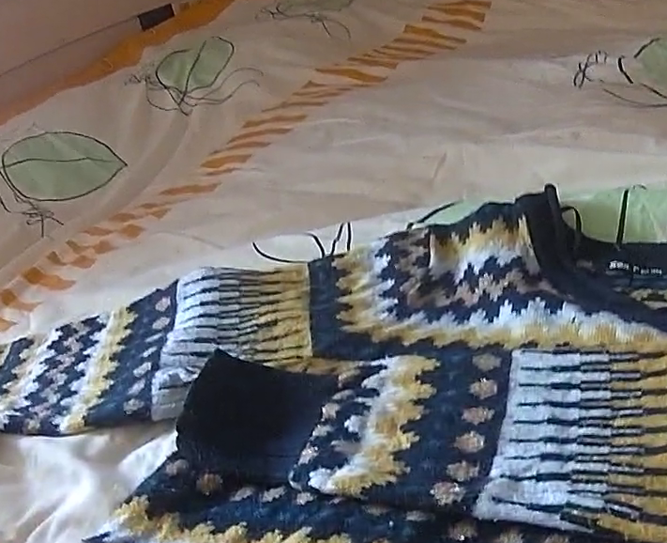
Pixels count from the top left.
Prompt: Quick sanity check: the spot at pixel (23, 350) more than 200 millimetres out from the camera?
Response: yes

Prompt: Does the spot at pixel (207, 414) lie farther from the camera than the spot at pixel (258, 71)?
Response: no

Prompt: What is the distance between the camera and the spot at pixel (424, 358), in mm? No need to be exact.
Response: about 317 millimetres

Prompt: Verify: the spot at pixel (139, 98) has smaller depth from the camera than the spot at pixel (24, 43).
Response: yes

